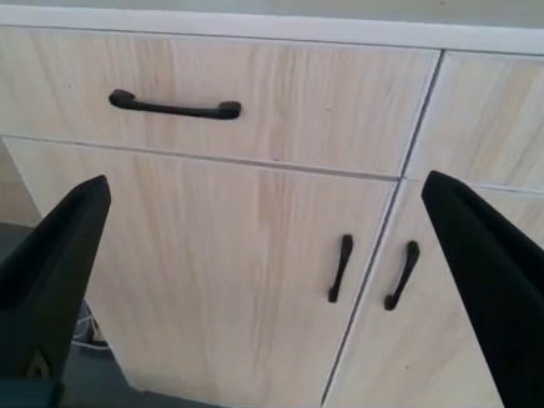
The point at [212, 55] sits 33.1 cm from the camera.
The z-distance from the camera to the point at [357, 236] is 45.8 cm.
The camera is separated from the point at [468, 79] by 32.5 cm.
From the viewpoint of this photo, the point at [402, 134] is 36.3 cm away.
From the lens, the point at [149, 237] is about 50.3 cm away.
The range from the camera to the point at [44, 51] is 34.1 cm.
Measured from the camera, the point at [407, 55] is 31.9 cm away.
